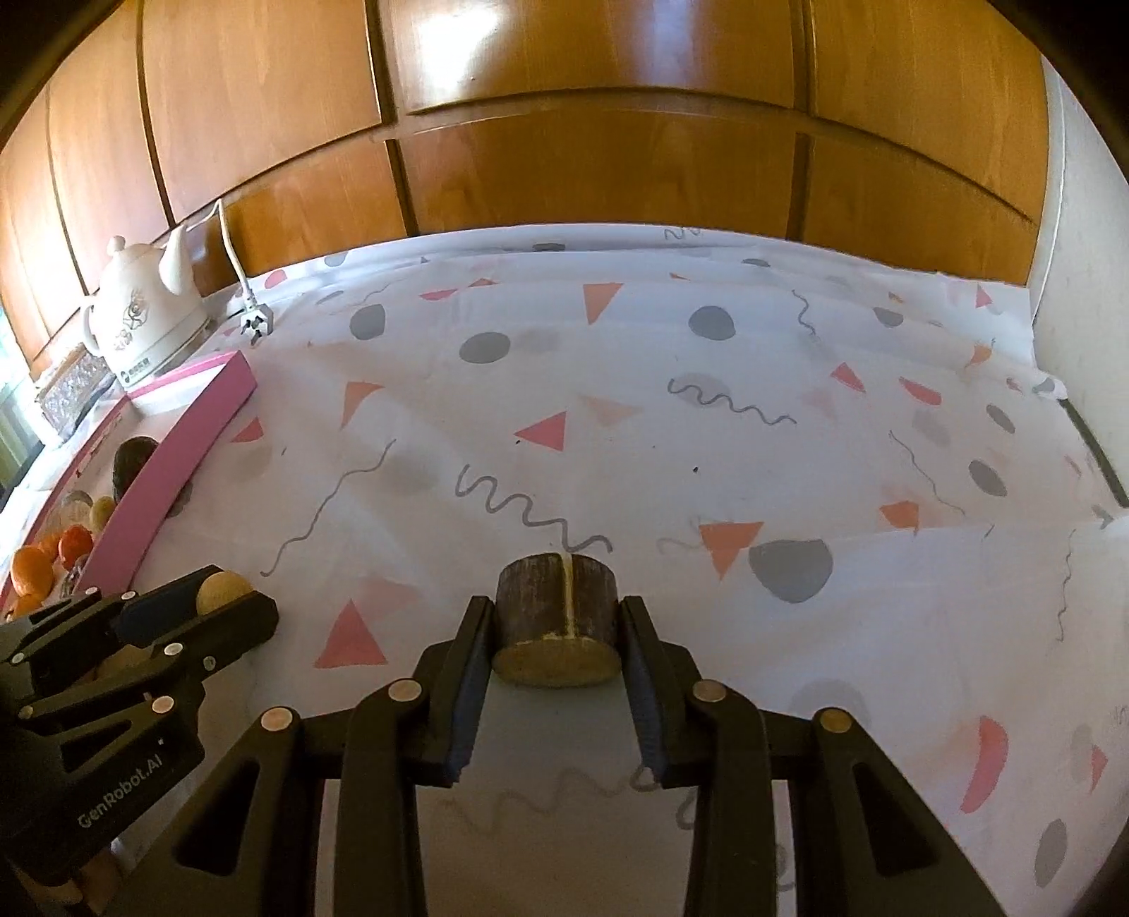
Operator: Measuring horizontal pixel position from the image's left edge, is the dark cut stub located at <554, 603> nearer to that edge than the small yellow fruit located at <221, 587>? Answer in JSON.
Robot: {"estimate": "no"}
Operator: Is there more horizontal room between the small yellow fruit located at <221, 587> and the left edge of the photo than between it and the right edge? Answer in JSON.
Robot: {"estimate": "no"}
